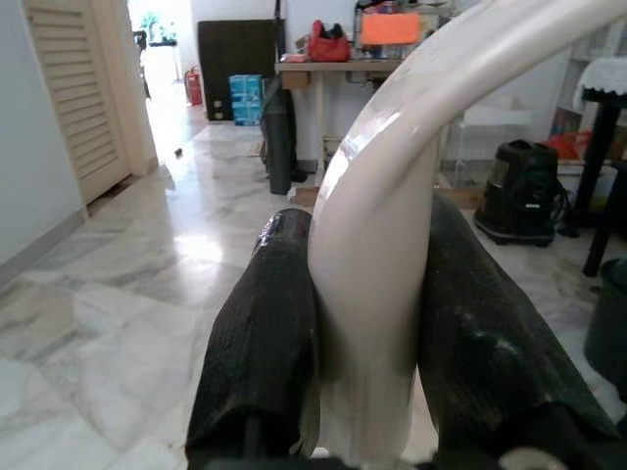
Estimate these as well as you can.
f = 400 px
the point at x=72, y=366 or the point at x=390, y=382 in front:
The point at x=390, y=382.
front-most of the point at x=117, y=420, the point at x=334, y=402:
The point at x=334, y=402.
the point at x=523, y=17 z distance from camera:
72 millimetres.
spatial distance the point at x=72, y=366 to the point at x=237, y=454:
1228 millimetres.
